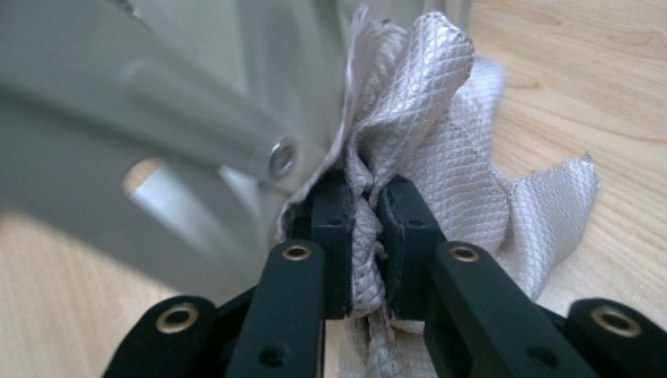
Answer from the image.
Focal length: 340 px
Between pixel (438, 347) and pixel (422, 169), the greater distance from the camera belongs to pixel (422, 169).
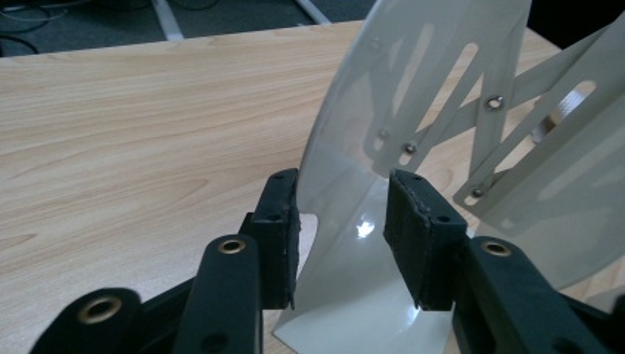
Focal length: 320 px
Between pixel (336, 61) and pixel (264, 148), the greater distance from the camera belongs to pixel (336, 61).
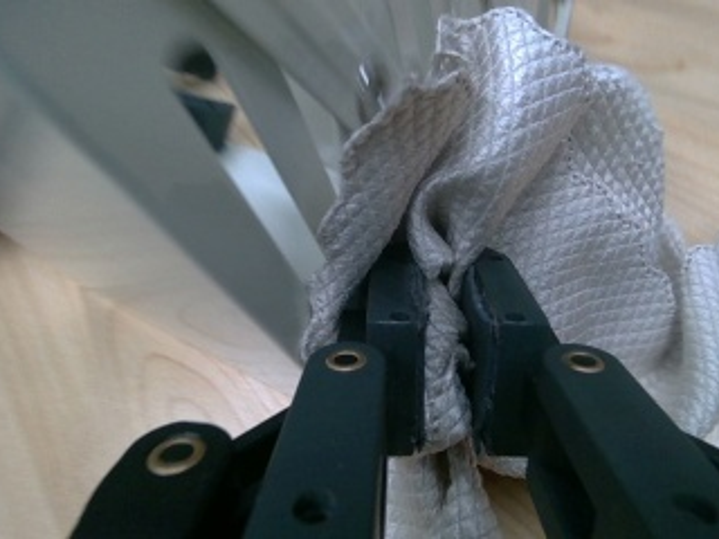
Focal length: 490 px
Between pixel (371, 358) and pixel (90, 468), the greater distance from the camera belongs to pixel (90, 468).
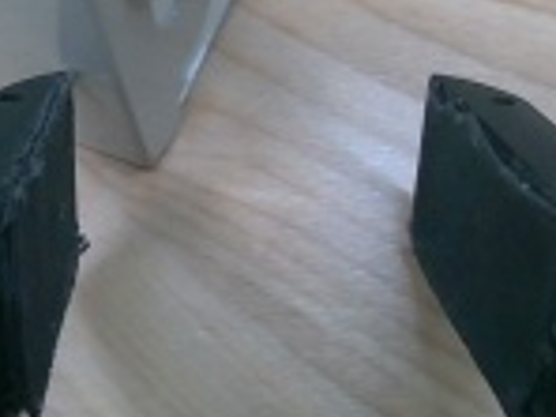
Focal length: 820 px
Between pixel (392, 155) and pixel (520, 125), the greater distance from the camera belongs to pixel (392, 155).
